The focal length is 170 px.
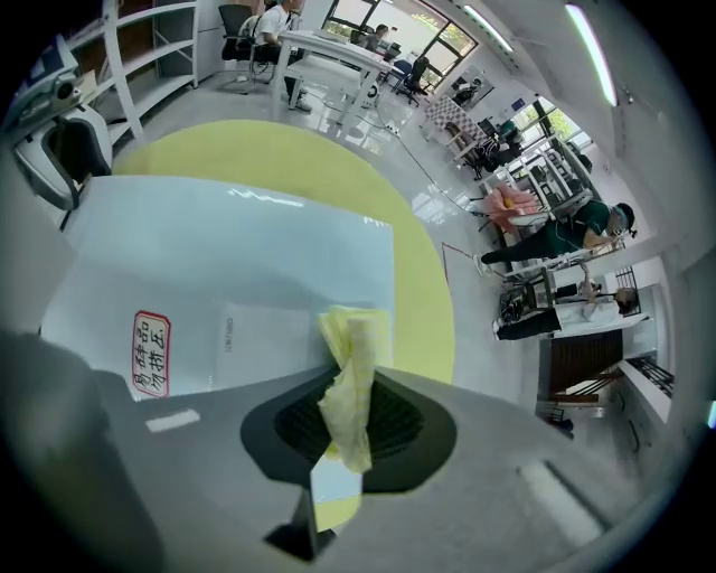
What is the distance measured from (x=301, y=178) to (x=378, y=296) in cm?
18.2

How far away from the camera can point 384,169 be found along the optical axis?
4.744ft

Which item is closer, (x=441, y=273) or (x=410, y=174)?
(x=441, y=273)

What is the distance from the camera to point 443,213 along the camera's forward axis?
1685mm

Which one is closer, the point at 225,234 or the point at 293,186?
the point at 225,234

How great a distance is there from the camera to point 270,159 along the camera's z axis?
0.600 feet

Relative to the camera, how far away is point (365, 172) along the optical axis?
9.57 inches

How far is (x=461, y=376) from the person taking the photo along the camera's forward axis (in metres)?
1.252

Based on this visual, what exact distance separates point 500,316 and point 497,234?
4.983ft

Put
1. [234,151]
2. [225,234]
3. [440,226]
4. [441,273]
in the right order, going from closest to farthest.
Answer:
[225,234]
[234,151]
[441,273]
[440,226]

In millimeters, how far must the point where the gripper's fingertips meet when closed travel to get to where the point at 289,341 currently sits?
39

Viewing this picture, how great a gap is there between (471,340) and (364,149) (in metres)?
2.146

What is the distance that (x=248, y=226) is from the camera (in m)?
0.107

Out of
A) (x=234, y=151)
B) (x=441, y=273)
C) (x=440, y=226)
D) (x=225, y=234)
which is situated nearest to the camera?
(x=225, y=234)

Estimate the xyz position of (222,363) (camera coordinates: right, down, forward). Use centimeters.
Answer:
(-8.6, 5.3, 8.8)

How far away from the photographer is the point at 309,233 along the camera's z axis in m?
0.120

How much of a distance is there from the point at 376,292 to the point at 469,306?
5.860ft

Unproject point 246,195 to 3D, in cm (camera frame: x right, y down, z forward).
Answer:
(-8.3, -6.7, 10.9)

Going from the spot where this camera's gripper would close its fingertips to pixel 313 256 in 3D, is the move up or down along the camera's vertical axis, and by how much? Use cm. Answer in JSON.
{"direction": "up", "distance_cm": 7.1}

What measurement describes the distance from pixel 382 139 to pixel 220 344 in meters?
2.313

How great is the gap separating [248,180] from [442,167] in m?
2.880

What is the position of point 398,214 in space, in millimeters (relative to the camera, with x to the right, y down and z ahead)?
(70, -107, 250)

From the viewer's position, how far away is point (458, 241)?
166.6 centimetres

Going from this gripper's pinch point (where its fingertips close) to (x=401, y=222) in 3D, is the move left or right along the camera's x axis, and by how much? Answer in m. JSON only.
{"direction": "right", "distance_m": 0.079}

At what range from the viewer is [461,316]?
4.612ft

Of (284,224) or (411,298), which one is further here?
(411,298)

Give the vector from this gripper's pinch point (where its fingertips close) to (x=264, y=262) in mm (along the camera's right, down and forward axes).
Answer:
(-55, -67, 2)
